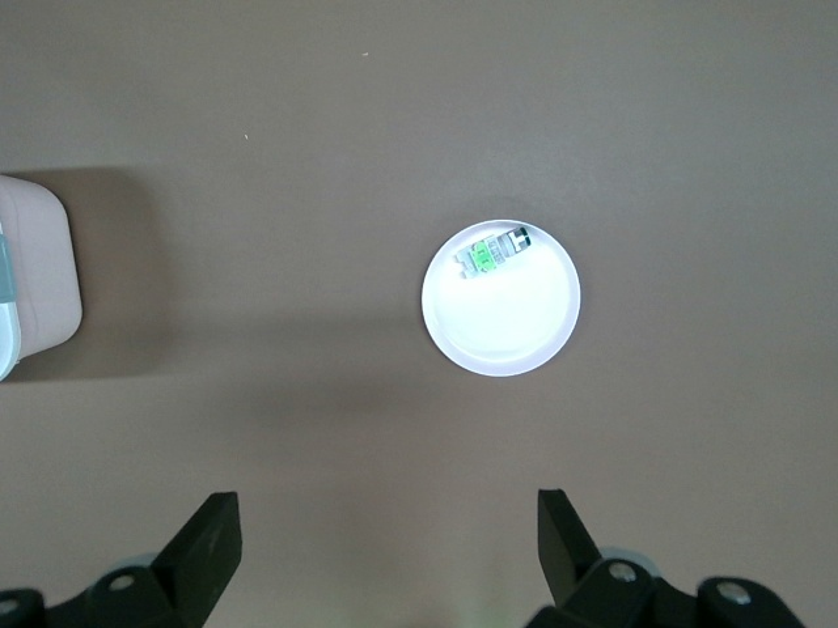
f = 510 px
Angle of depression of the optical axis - 81 deg
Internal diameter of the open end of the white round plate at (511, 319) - 17.1 cm
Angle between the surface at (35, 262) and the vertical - 10 deg
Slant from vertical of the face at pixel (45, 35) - 90 deg
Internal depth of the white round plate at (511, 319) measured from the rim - 1.5 cm
